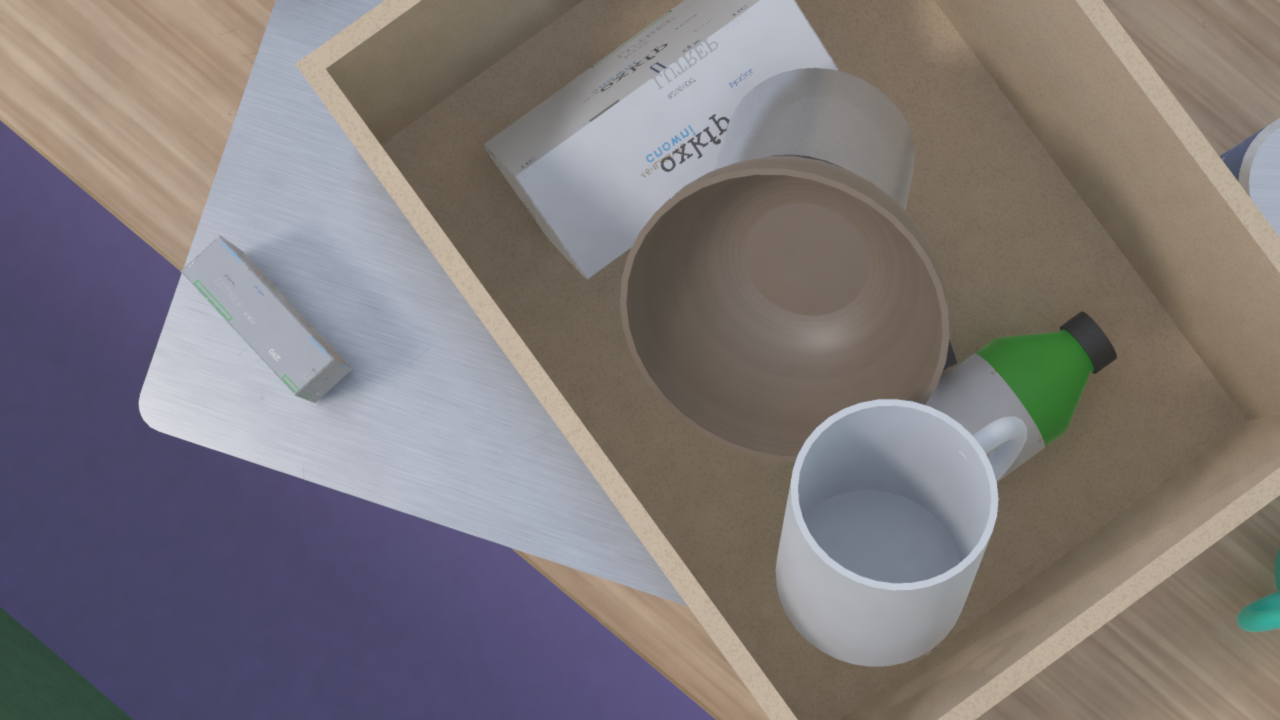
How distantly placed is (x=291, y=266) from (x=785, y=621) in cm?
31.6

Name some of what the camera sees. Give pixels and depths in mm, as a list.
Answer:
- box [646, 121]: 1168 mm

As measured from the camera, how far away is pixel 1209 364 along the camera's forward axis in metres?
1.254

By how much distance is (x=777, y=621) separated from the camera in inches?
49.31

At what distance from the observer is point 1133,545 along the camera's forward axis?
112.0cm

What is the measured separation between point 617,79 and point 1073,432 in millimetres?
301

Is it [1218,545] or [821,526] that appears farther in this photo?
[1218,545]

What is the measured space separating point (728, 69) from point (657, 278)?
0.130 metres

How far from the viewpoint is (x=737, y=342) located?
44.37 inches

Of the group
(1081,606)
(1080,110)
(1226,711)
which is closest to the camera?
(1081,606)

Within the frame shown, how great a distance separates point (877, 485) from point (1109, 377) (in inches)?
8.13

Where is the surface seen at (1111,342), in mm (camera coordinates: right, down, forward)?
(245, -9, 1263)

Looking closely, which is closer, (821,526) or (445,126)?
(821,526)

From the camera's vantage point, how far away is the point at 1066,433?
1.259 meters

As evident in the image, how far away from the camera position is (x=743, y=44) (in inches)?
46.04

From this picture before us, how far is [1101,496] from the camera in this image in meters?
1.257

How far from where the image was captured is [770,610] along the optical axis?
1.253 meters

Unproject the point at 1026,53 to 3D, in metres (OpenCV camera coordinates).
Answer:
(0.188, -0.149, 1.181)
